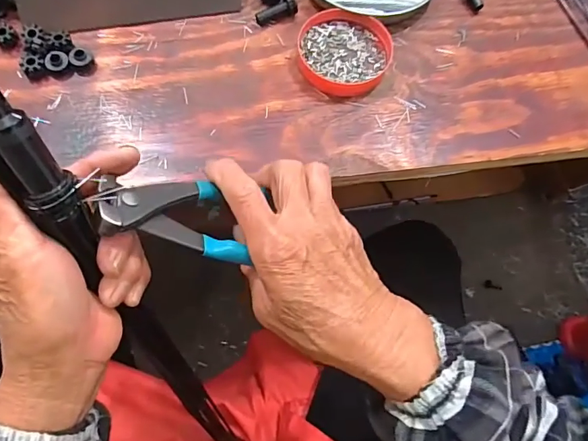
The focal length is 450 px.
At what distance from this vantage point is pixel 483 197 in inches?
46.59

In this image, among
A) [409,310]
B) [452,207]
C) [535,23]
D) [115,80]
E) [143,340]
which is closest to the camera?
[409,310]

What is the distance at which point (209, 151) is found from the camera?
0.35 metres

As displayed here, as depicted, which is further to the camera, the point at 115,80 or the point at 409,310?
the point at 115,80

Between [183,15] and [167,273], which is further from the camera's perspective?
[167,273]

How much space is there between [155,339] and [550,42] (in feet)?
1.74

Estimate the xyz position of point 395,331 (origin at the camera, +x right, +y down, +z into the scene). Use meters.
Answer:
(0.056, 0.062, 0.253)

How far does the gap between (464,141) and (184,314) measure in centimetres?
39.2

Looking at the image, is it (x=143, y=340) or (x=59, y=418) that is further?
(x=143, y=340)

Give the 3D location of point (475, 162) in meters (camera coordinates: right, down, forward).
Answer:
(0.145, -0.047, 0.362)

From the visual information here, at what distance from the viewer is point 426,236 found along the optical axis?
1.928 feet

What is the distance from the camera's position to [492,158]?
1.199 feet

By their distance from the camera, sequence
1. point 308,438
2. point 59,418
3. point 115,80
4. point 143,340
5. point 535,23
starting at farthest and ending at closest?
1. point 143,340
2. point 308,438
3. point 535,23
4. point 115,80
5. point 59,418

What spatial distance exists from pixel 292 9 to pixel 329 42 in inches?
1.82

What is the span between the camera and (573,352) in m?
1.07

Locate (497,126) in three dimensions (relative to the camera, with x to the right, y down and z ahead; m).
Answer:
(0.171, -0.079, 0.381)

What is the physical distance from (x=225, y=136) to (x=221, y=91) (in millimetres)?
43

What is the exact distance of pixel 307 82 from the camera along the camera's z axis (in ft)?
1.25

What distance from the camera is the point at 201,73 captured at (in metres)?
0.38

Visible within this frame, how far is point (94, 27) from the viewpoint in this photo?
15.14 inches

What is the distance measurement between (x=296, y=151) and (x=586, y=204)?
1.15m

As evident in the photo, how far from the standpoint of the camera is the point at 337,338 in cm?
24.4

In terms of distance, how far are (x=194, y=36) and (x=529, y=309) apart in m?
1.07
